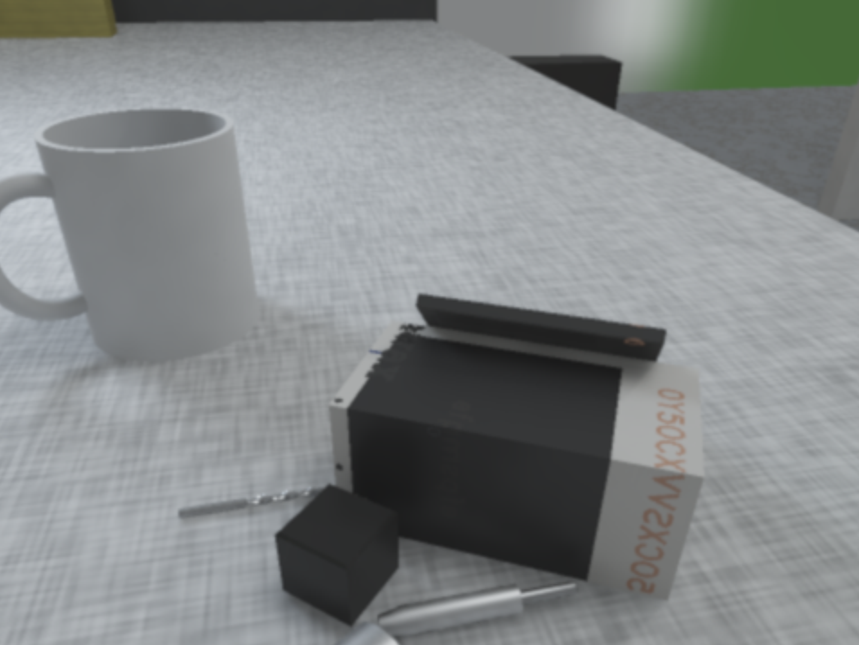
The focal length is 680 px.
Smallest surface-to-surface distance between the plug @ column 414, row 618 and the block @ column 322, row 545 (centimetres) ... 0.6
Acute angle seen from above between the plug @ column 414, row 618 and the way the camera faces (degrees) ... 77
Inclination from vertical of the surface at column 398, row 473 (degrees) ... 0
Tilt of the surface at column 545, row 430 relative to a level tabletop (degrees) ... 0
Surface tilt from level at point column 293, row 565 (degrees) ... 90
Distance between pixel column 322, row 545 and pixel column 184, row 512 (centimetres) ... 6.6
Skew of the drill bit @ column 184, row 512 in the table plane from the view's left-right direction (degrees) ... 14
